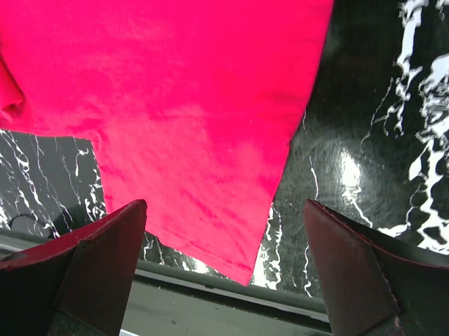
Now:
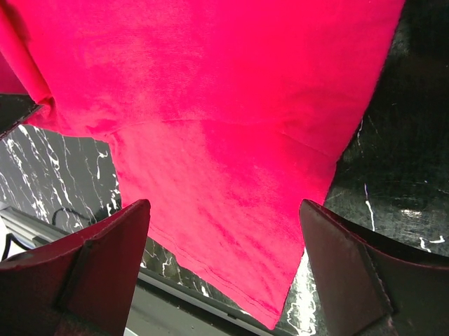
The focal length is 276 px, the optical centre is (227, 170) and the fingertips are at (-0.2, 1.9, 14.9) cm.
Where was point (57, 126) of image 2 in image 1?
[30, 127]
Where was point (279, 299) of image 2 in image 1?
[251, 258]
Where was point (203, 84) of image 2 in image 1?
[187, 86]
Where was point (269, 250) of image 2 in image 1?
[242, 217]
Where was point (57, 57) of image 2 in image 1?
[37, 62]
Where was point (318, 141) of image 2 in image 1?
[276, 127]
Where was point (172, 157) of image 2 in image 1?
[157, 148]
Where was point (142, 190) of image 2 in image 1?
[126, 180]
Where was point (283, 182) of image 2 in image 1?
[252, 160]
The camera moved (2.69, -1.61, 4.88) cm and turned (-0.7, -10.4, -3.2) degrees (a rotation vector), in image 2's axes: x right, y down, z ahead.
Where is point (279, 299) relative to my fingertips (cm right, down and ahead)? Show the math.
Same point in image 1: (251, 258)
Lens distortion: small
With the camera's turn undone = (251, 258) rotated by (0.7, 10.4, 3.2) degrees = (298, 260)
Disparity in y = 260 - 299 = -39 px
Pixels from centre = 260 - 170 = 90 px
Depth = (focal length * move down - pixels from centre * move ahead) / disparity = (276 * (-1.61) - 90 * 4.88) / (-39) = (-444.36 - 439.2) / (-39) = -883.56 / (-39) = 22.7 cm
Right of the camera = (x - centre x) * depth / focal length = (279 - 227) * 22.7 / 276 = 4.3 cm
Down from the camera = (y - centre y) * depth / focal length = (299 - 170) * 22.7 / 276 = 10.6 cm
From the fingertips = (right, down, depth) - fingertips = (4.3, 10.6, 22.7) - (-0.2, 1.9, 14.9) = (4.5, 8.7, 7.8) cm
Between the fingers? no
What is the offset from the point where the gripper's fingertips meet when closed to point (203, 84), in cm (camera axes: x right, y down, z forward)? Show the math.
Same point in image 1: (187, 86)
Lens distortion: small
With the camera's turn undone = (187, 86) rotated by (0.7, 10.4, 3.2) degrees = (242, 82)
Disparity in x = 242 - 203 = 39 px
Pixels from centre = 242 - 227 = 15 px
Depth = (focal length * move right - pixels from centre * move ahead) / disparity = (276 * 2.69 - 15 * 4.88) / 39 = (742.44 - 73.2) / 39 = 669.24 / 39 = 17.2 cm
Right of the camera = (x - centre x) * depth / focal length = (203 - 227) * 17.2 / 276 = -1.5 cm
Down from the camera = (y - centre y) * depth / focal length = (84 - 170) * 17.2 / 276 = -5.4 cm
From the fingertips = (right, down, depth) - fingertips = (-1.5, -5.4, 17.2) - (-0.2, 1.9, 14.9) = (-1.3, -7.3, 2.3) cm
Between the fingers? no
